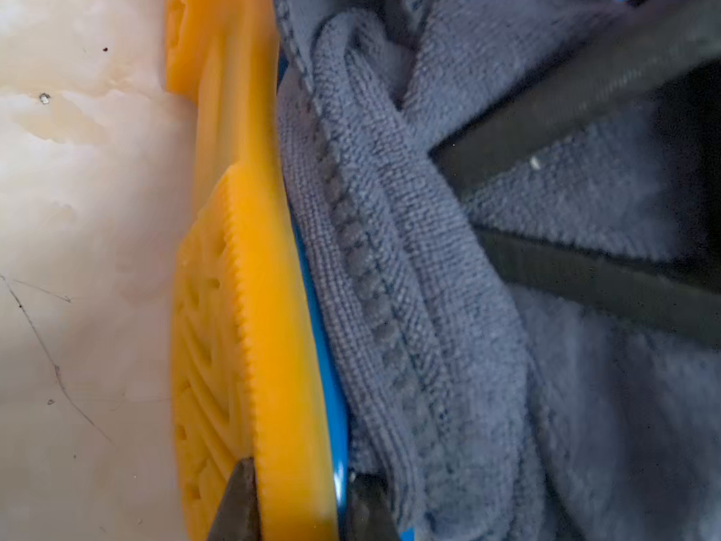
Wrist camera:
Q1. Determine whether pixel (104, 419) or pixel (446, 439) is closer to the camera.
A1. pixel (446, 439)

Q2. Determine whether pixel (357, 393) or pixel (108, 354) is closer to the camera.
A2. pixel (357, 393)

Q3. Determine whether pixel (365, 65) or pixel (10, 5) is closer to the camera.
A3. pixel (365, 65)

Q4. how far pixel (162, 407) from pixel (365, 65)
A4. 11 centimetres

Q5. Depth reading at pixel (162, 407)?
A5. 14 centimetres

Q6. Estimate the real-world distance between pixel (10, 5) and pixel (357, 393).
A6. 17 centimetres

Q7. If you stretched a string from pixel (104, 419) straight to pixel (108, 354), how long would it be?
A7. 2 centimetres

